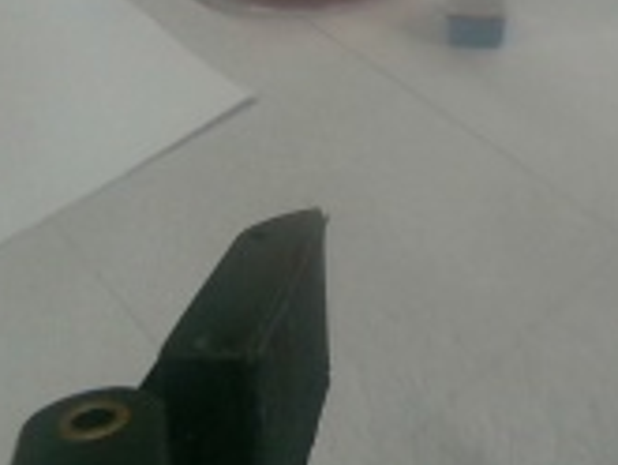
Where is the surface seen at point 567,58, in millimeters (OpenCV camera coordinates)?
(72, -49, 219)

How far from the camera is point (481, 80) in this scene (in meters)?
0.217

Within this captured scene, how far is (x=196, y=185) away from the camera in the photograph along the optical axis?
205 millimetres

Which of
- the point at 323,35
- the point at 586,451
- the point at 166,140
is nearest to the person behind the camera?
the point at 586,451

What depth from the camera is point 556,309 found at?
167 millimetres

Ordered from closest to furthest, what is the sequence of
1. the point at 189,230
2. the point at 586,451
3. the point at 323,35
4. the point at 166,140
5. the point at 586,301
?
the point at 586,451 < the point at 586,301 < the point at 189,230 < the point at 166,140 < the point at 323,35

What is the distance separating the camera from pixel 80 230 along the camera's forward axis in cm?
20.0

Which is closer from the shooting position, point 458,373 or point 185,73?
point 458,373

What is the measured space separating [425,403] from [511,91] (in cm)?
9.5

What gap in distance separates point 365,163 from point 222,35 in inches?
2.72

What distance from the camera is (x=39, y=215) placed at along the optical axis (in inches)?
8.08

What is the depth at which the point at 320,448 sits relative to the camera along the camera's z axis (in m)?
0.156

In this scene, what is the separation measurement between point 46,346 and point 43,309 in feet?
0.034

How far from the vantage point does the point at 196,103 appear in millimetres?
225

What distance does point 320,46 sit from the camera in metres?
0.235

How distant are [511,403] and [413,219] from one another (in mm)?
51

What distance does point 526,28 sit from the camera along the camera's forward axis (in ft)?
0.750

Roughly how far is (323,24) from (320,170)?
0.060 metres

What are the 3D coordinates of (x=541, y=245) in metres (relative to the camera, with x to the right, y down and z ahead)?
(0.053, 0.003, 0.178)

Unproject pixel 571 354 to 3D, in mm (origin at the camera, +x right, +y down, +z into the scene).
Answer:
(53, 25, 160)

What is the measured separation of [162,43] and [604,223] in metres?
0.137

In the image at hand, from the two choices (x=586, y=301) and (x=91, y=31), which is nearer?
(x=586, y=301)

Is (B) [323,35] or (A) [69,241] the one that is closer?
(A) [69,241]
